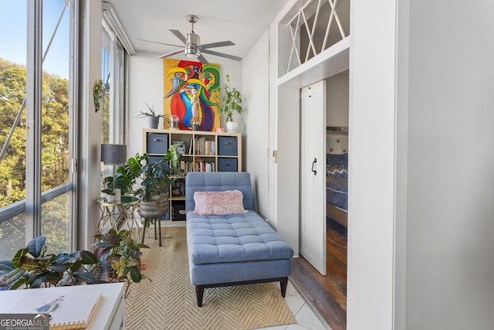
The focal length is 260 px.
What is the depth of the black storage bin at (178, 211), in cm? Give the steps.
Endpoints: (178, 200), (178, 221)
True size ≈ 33.5 cm
Apparent size = 221 − 200 = 21 px
Distance from the camera = focal length × true size / apparent size = 260 × 33.5 / 21 = 414.8 cm
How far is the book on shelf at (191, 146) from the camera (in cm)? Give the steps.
Endpoints: (191, 137), (190, 154)
True size ≈ 28.4 cm
Apparent size = √((191 − 190)² + (154 − 137)²) = 17 px
Distance from the camera = focal length × true size / apparent size = 260 × 28.4 / 17 = 434.4 cm
